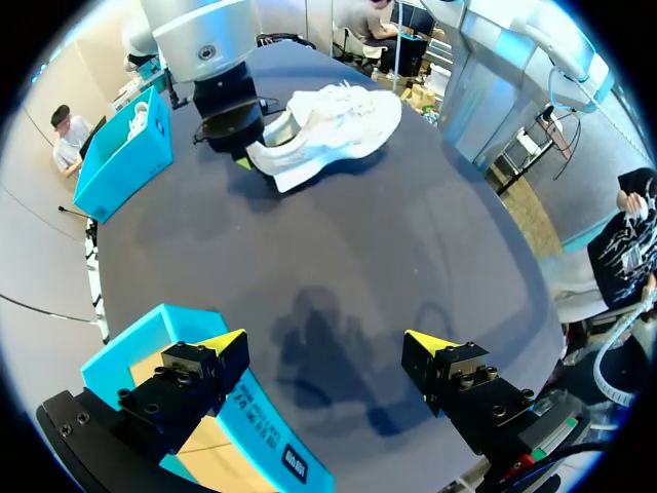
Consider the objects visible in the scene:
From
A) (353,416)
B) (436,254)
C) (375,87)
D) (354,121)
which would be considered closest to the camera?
(353,416)

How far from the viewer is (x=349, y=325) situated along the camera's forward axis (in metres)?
0.32

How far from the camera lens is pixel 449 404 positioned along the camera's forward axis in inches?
2.17

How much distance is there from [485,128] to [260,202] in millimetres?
814

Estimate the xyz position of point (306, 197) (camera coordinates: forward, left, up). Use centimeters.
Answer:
(38.4, 3.6, 9.8)

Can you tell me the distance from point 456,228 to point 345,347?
302 millimetres

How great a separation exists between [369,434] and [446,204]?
0.45 metres

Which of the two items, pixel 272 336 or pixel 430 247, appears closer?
pixel 272 336

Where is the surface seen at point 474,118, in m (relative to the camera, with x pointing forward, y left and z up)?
(0.537, -0.535, 0.481)

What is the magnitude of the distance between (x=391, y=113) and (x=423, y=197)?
174mm

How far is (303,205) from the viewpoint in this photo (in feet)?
1.24

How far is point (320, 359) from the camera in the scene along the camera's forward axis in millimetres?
300

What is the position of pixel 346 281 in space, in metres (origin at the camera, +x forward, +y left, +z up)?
(0.338, -0.031, -0.047)

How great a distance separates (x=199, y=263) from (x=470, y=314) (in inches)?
19.65

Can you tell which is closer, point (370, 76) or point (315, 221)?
point (315, 221)

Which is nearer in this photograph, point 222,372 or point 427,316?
point 222,372

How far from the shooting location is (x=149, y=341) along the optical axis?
0.745ft

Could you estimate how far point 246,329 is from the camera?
312 millimetres

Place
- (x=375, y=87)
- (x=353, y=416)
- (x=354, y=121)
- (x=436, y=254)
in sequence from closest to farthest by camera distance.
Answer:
(x=353, y=416) < (x=354, y=121) < (x=436, y=254) < (x=375, y=87)

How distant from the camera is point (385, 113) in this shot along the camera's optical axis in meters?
0.32

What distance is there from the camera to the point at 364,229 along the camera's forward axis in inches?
14.40

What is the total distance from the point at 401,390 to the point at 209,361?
327 mm

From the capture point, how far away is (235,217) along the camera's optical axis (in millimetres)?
371
